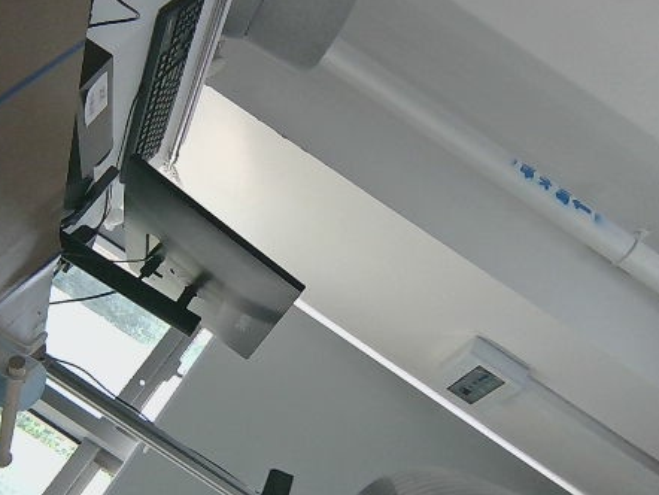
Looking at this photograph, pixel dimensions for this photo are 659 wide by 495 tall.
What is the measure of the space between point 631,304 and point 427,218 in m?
0.823

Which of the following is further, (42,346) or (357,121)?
(357,121)

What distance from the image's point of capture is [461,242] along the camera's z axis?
2.422m

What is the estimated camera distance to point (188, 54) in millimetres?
1360

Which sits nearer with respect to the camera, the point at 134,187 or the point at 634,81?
the point at 134,187

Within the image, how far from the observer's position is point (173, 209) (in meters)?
1.023

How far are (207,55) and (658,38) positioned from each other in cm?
162.8

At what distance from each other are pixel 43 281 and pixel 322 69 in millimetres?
1705

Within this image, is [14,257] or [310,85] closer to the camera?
[14,257]

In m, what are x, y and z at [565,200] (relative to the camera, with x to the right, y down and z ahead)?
(0.824, -0.162, 2.490)

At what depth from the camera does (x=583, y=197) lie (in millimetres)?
2823

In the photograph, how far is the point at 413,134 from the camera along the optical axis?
8.451 ft

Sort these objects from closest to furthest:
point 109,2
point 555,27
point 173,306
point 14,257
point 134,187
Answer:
point 14,257 < point 109,2 < point 134,187 < point 173,306 < point 555,27

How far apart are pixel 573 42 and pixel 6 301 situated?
2.157 metres

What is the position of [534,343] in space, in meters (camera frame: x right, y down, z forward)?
(0.735, 0.347, 2.525)

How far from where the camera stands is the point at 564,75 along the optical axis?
2.579m

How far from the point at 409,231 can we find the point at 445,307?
1.188 feet

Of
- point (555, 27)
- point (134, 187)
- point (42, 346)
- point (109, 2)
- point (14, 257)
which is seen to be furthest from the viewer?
point (555, 27)

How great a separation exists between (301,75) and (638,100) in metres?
1.189

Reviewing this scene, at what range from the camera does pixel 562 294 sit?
2467 millimetres

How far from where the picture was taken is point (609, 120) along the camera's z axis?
8.586ft

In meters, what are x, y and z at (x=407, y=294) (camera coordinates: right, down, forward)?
(0.294, 0.178, 2.631)

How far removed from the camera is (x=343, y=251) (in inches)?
103.29
